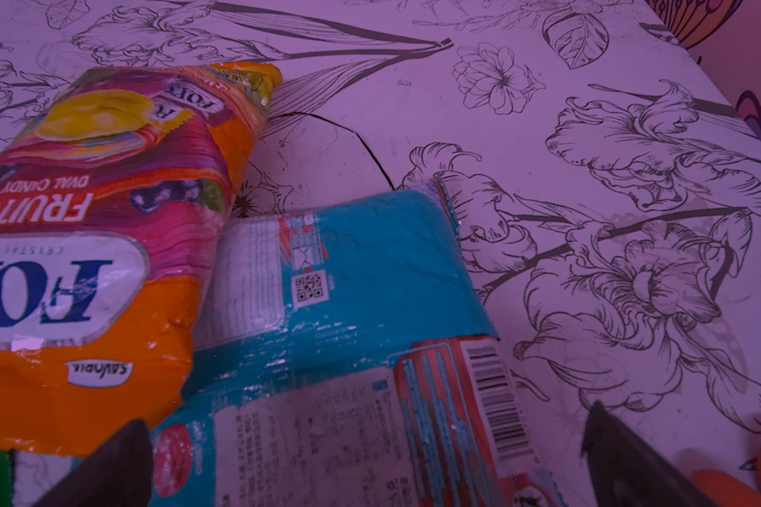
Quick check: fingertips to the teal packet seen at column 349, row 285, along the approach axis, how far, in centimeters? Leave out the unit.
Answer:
6.1
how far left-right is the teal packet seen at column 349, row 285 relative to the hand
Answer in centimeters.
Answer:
left 0.5
